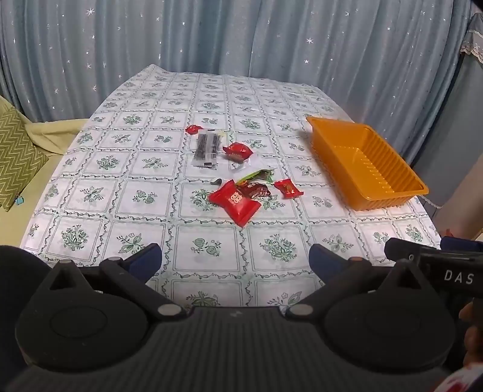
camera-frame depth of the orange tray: 47 cm
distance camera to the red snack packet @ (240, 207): 33 cm
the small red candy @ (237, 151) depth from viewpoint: 40 cm
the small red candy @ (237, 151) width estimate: 4 cm
